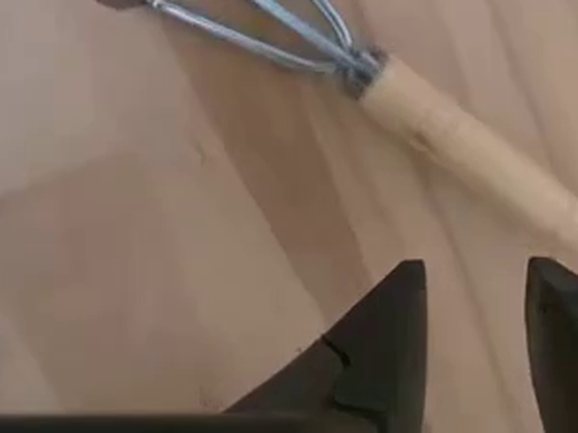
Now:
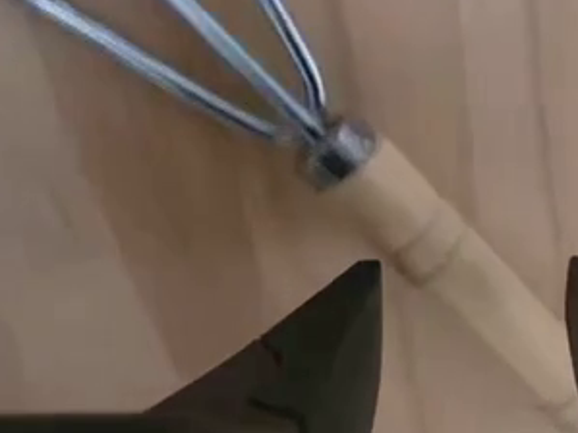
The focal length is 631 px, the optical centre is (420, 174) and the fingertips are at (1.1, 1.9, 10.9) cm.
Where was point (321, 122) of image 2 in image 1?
[350, 53]
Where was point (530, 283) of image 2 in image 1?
[519, 147]
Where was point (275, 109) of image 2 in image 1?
[320, 50]
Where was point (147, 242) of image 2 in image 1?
[253, 159]
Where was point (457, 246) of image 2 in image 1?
[456, 122]
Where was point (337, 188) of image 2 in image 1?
[367, 92]
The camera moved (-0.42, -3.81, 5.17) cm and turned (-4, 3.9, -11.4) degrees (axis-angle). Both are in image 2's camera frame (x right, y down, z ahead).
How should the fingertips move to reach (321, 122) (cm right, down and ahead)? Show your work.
In image 1: (350, 53)
Lens distortion: small
Without the rotation = (350, 53) rotated by (4, -3.9, 11.4) degrees = (335, -11)
Shift in y = -11 - 122 = -133 px
Pixels from centre = -11 - 174 = -185 px
Depth = (focal length * move down - pixels from centre * move ahead) / shift = (631 * (-3.81) - (-185) * 5.17) / (-133) = (-2404.11 - (-956.45)) / (-133) = -1447.66 / (-133) = 10.9 cm
Right of the camera = (x - centre x) * depth / focal length = (321 - 420) * 10.9 / 631 = -1.7 cm
Down from the camera = (y - centre y) * depth / focal length = (122 - 174) * 10.9 / 631 = -0.9 cm
From the fingertips = (right, down, depth) - fingertips = (-1.7, -0.9, 10.9) - (1.1, 1.9, 10.9) = (-2.8, -2.8, 0.0) cm
Between the fingers? no
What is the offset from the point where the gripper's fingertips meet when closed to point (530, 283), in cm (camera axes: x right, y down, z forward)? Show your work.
In image 1: (519, 147)
Lens distortion: small
Without the rotation = (519, 147) rotated by (4, -3.9, 11.4) degrees = (484, 119)
Shift in y = 119 - 283 = -164 px
Pixels from centre = 119 - 174 = -55 px
Depth = (focal length * move down - pixels from centre * move ahead) / shift = (631 * (-3.81) - (-55) * 5.17) / (-164) = (-2404.11 - (-284.35)) / (-164) = -2119.76 / (-164) = 12.9 cm
Right of the camera = (x - centre x) * depth / focal length = (530 - 420) * 12.9 / 631 = 2.2 cm
Down from the camera = (y - centre y) * depth / focal length = (283 - 174) * 12.9 / 631 = 2.2 cm
From the fingertips = (right, down, depth) - fingertips = (2.2, 2.2, 12.9) - (1.1, 1.9, 10.9) = (1.1, 0.3, 2.0) cm
Between the fingers? no
